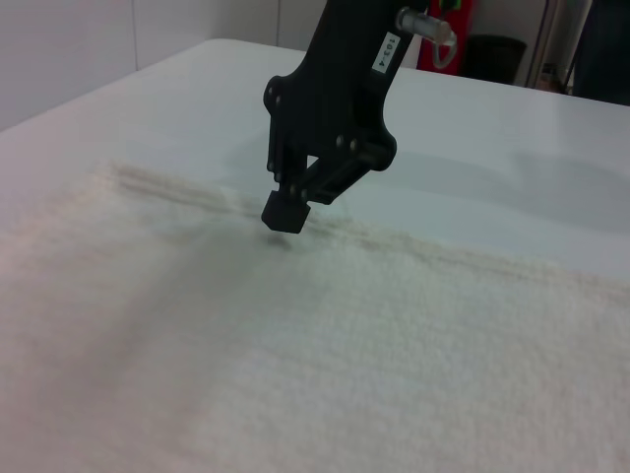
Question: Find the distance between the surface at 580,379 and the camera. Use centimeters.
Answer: Roughly 27.3 cm from the viewpoint.

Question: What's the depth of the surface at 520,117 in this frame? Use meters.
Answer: Estimated at 0.589 m.

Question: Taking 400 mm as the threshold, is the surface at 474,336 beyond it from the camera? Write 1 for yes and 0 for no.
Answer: 0

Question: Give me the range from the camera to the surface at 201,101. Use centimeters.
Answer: The depth is 56.3 cm.

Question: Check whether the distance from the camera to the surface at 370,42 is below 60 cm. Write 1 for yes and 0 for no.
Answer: 1

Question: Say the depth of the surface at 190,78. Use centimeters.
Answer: Looks like 61.8 cm.

